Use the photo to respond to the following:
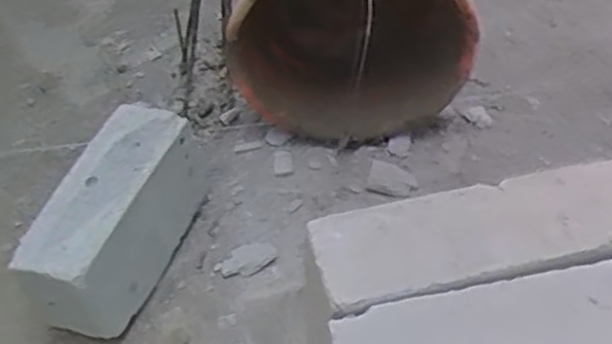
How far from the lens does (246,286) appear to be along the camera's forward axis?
28.47 inches

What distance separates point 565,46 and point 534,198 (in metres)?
0.522

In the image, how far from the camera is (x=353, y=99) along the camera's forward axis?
0.839 m

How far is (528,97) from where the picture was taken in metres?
0.922

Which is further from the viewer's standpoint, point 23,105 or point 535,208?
point 23,105

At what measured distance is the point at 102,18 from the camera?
1.010 m

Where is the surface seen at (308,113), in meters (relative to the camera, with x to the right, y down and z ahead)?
(0.003, -0.064, 0.822)

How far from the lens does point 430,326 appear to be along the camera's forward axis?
0.472m

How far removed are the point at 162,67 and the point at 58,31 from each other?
6.70 inches

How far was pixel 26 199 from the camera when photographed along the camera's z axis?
78.9 centimetres

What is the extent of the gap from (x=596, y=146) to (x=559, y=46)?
0.582 ft

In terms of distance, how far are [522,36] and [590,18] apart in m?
0.117

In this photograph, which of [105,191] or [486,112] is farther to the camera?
[486,112]

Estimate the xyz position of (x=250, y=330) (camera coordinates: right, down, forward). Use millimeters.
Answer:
(-51, 145, 691)

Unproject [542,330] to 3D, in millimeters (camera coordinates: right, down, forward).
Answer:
(149, 100, 467)

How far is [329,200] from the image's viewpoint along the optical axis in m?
0.801

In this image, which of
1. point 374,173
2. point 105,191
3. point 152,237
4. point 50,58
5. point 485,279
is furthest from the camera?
point 50,58

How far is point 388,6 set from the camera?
34.78 inches

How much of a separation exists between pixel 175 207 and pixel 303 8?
29.2 centimetres

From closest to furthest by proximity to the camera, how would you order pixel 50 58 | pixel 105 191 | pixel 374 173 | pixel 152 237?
pixel 105 191
pixel 152 237
pixel 374 173
pixel 50 58

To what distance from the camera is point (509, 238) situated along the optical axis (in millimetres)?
513

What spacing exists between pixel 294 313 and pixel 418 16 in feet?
1.310
